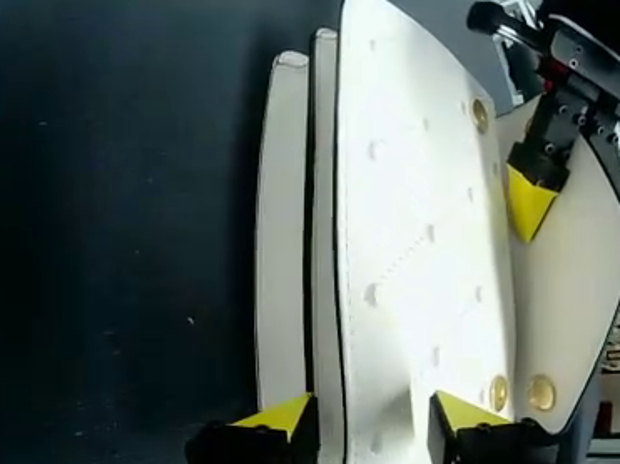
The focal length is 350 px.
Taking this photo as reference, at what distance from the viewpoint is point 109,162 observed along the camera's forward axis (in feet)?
0.362

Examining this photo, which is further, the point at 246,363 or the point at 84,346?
the point at 246,363

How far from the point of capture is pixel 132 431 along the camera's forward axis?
96mm

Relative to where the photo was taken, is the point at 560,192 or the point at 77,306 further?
the point at 560,192

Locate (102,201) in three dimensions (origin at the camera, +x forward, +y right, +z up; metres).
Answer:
(0.107, -0.072, 0.012)

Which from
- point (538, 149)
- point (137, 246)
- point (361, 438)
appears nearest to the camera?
point (361, 438)

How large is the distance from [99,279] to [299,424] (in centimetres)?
7.9

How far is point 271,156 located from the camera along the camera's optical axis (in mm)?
154

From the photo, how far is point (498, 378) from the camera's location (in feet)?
0.479

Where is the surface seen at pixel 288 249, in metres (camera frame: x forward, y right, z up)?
(0.145, -0.009, -0.007)

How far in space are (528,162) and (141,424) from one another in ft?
0.649

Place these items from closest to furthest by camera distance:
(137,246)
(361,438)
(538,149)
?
(361,438), (137,246), (538,149)

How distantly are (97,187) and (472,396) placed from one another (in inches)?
6.70

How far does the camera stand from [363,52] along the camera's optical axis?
0.124 metres

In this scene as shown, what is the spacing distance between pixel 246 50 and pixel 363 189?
0.102m

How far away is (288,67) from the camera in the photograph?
16.8 cm

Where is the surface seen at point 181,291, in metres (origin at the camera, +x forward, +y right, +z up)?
(0.121, -0.047, -0.020)

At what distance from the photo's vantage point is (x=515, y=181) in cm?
15.8

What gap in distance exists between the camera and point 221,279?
5.21 inches

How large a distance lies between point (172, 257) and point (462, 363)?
0.121 m

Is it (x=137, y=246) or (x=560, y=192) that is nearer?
(x=137, y=246)

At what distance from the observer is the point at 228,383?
0.407 feet

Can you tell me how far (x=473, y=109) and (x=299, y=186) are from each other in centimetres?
10.6
